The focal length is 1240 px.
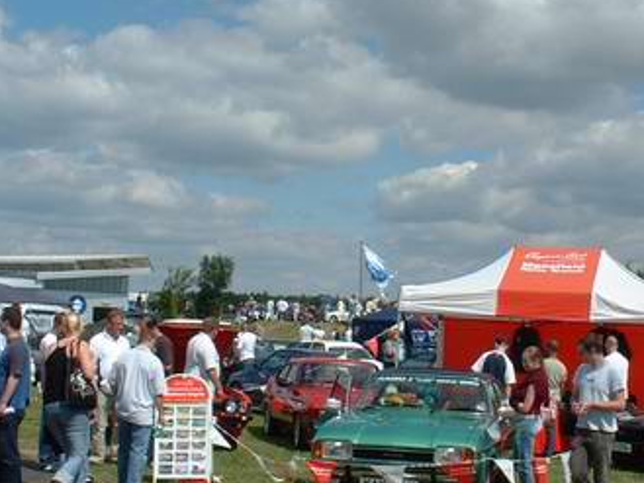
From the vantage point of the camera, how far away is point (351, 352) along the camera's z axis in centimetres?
2462

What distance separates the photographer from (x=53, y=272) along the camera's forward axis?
75.8m

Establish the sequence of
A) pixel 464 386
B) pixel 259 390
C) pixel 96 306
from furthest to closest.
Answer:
pixel 96 306 → pixel 259 390 → pixel 464 386

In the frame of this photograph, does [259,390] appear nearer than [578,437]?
No

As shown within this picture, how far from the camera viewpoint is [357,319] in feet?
133

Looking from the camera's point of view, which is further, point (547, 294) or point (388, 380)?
point (547, 294)

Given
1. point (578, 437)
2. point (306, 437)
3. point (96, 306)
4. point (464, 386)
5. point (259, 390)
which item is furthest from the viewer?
point (96, 306)

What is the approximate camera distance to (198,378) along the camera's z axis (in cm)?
1468

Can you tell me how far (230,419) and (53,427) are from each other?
256 inches

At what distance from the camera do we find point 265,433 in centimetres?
1986

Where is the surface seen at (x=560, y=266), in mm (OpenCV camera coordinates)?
(4077, 433, 20914)

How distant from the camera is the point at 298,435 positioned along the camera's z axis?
1785 cm

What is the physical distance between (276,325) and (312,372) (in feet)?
188

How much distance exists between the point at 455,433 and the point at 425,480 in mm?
645

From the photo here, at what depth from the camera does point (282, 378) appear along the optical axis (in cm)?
1935

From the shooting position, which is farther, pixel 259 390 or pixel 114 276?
pixel 114 276

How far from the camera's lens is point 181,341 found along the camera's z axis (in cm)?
2805

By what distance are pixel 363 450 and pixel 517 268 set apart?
10.4 metres

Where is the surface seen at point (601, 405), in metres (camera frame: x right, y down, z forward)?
(2.48, 1.46, 10.77)

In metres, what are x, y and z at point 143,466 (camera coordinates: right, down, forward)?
(-1.84, 2.33, 12.82)

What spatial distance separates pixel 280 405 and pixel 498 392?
597cm

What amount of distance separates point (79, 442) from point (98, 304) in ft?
156

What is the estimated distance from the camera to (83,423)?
11.4 m
